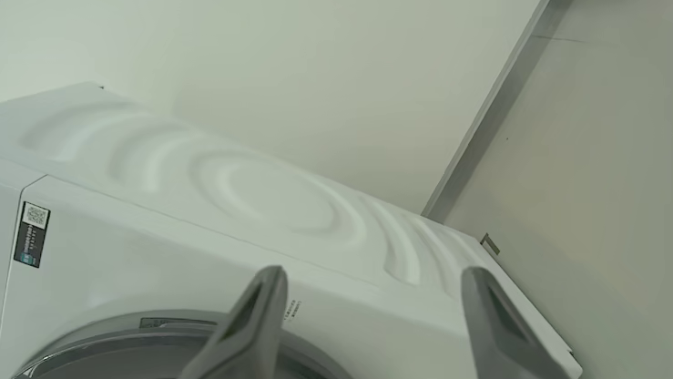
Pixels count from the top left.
Quick one: pixel 513,240 or pixel 575,16, which is farther out from the camera?
(A) pixel 575,16
(B) pixel 513,240
Answer: (A) pixel 575,16
the depth at pixel 209,76?
(A) 97.2 cm
(B) 386.6 cm
(C) 193.9 cm
(D) 48.7 cm
Answer: (A) 97.2 cm
Pixel 326,274 is how far from the camera?
(A) 51.8 cm
(B) 26.5 cm
Answer: (A) 51.8 cm
what depth is pixel 562,119 at
(A) 56.9 cm
(B) 36.3 cm
(C) 23.2 cm
(D) 89.0 cm
Answer: (D) 89.0 cm
how far away is pixel 599,0 from the camera in this shot
(A) 406.6 cm
(B) 93.9 cm
(C) 195.3 cm
Answer: (B) 93.9 cm
